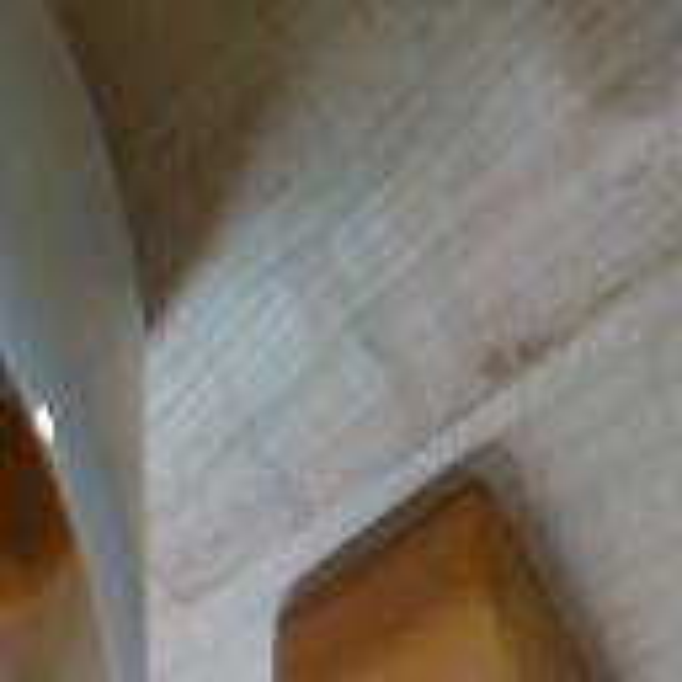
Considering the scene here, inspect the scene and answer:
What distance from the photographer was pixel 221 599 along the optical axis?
0.129m

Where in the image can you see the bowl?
(77, 348)

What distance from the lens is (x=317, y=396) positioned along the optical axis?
10.8cm

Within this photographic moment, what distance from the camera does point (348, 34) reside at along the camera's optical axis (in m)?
0.083

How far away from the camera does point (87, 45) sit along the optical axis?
84 millimetres

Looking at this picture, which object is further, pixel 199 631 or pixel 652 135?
pixel 199 631

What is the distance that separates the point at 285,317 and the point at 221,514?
3.4cm

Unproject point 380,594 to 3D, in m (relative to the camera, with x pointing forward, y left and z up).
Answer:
(0.118, -0.007, -0.034)

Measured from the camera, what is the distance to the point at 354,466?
11.4 centimetres

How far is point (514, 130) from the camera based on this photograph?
89 millimetres

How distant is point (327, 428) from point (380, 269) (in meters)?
0.025

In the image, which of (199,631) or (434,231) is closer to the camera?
(434,231)

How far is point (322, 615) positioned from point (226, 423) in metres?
0.035

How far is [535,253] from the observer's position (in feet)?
0.317

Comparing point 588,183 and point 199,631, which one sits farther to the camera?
point 199,631

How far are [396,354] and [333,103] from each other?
32mm

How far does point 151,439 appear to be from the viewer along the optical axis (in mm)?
112

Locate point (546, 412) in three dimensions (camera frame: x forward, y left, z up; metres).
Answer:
(0.109, -0.034, -0.009)
